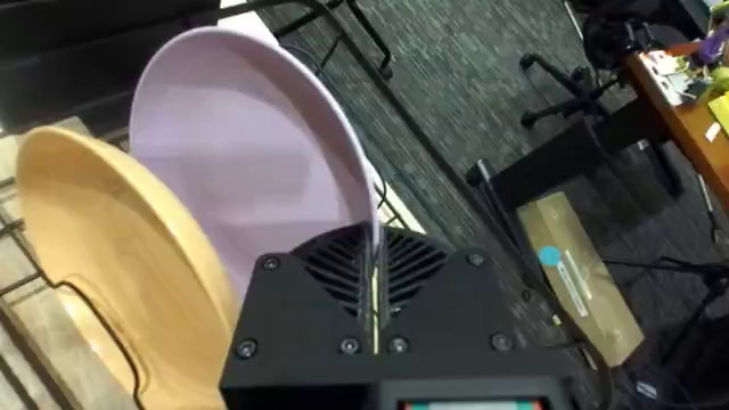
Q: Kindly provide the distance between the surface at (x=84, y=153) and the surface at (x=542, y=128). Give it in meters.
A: 2.038 meters
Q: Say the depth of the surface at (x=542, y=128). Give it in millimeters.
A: 1970 millimeters
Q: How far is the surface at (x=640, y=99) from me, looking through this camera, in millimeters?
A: 1110 millimeters
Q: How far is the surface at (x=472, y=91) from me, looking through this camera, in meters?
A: 1.859 meters
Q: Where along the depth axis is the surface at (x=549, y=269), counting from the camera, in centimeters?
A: 170.6 centimeters
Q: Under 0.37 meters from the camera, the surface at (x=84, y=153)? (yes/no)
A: Yes
